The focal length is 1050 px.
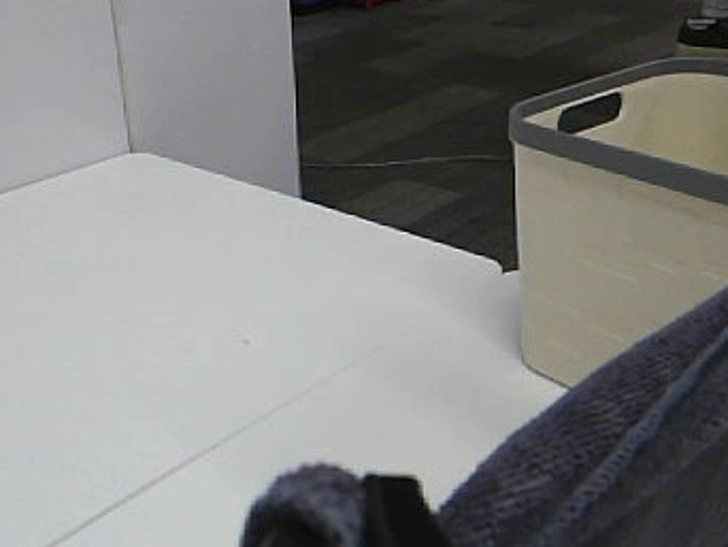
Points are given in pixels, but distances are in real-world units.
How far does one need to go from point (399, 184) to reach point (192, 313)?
2497 millimetres

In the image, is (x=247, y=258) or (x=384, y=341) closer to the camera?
(x=384, y=341)

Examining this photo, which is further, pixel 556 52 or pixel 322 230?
pixel 556 52

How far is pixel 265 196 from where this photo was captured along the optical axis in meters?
1.248

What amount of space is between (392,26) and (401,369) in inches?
186.66

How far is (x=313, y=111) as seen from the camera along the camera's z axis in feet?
13.678

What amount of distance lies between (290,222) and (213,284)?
17.3 centimetres

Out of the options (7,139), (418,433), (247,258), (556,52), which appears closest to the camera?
(418,433)

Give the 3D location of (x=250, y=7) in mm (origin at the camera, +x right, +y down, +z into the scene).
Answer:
(-173, -404, 1594)

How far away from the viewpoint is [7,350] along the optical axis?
920 millimetres

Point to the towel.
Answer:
(688, 392)

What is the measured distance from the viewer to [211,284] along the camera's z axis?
103.4 cm

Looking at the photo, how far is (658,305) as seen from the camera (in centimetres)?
74.6

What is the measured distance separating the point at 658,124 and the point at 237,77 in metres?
0.823

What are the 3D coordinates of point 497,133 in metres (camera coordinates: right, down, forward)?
(0.488, -0.516, 3.858)

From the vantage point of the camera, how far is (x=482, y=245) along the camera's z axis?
2978 mm

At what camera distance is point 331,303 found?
0.990 meters

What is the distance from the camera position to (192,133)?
60.41 inches
